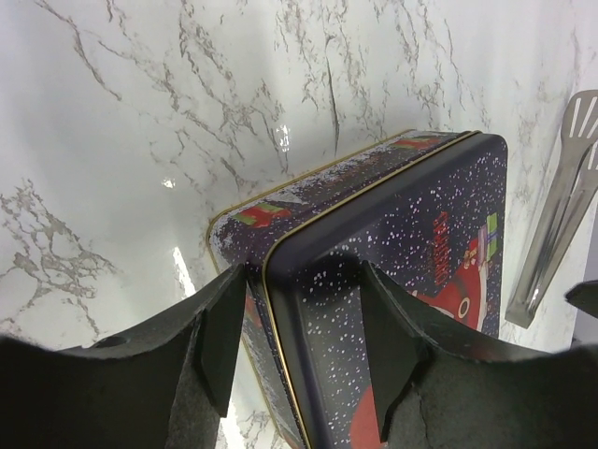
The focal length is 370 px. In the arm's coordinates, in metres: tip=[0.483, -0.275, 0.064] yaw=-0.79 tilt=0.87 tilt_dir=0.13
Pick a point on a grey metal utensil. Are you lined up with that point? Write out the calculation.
Grey metal utensil: at (580, 119)
Where the gripper would land if lowered vertically: (300, 271)
Gap right in the image ≈ 0.403 m
Gap up in the image ≈ 0.074 m
Image right, in the arm's axes = (cos(yaw), sin(yaw)) = (cos(-0.79), sin(-0.79)) = (0.704, -0.710)
Image up, in the arm's axes = (-sin(yaw), cos(yaw)) = (0.710, 0.704)
Move = gap right × image right + gap up × image up = 0.403 × (0.704, -0.710) + 0.074 × (0.710, 0.704) = (0.336, -0.234) m
New position = tip + move = (0.483, -0.275) + (0.336, -0.234) = (0.819, -0.509) m
Length of the move = √(0.336² + (-0.234)²) = 0.409 m
Lined up (within 0.02 m)? 0.409 ≥ 0.02, so no
